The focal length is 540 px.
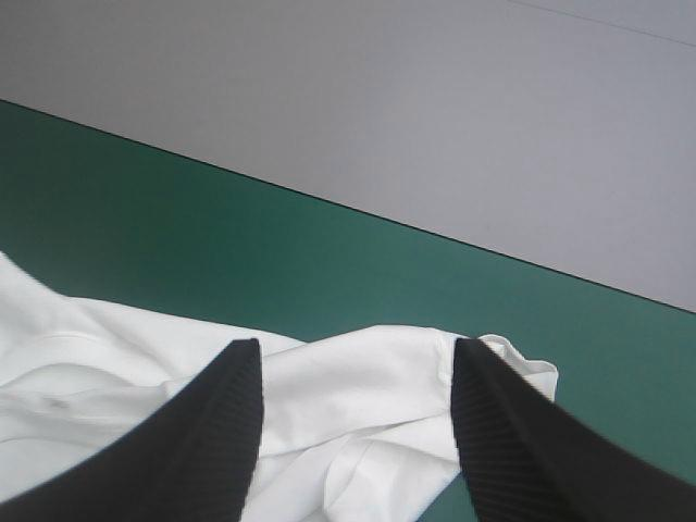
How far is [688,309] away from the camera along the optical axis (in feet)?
1.510

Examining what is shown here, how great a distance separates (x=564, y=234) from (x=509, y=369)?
1.403ft

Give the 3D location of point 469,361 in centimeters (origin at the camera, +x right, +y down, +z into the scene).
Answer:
(2.4, 2.4, 10.5)

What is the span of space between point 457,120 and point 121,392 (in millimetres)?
401

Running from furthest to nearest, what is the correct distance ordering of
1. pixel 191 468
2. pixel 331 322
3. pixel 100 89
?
pixel 100 89, pixel 331 322, pixel 191 468

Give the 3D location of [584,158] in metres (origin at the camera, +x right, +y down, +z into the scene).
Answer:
(0.239, -0.078, 0.545)

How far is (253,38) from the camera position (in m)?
0.613

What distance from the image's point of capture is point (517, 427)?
3.22 inches

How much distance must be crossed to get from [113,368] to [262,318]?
0.114m

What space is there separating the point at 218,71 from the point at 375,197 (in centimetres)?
23.1

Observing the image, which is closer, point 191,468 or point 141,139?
point 191,468

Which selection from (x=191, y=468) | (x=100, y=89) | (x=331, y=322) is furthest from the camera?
(x=100, y=89)

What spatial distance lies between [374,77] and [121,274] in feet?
1.087

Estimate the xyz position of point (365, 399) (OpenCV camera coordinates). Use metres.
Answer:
(0.014, 0.119, 0.391)

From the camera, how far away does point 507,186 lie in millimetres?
519

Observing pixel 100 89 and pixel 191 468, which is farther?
pixel 100 89

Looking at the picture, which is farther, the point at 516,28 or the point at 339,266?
the point at 516,28

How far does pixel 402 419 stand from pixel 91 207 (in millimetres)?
321

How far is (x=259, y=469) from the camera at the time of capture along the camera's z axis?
0.374 meters

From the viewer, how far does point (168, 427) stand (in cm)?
8.3

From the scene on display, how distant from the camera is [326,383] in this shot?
39.0 cm

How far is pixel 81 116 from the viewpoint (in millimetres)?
534

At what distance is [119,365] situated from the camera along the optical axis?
1.322 feet
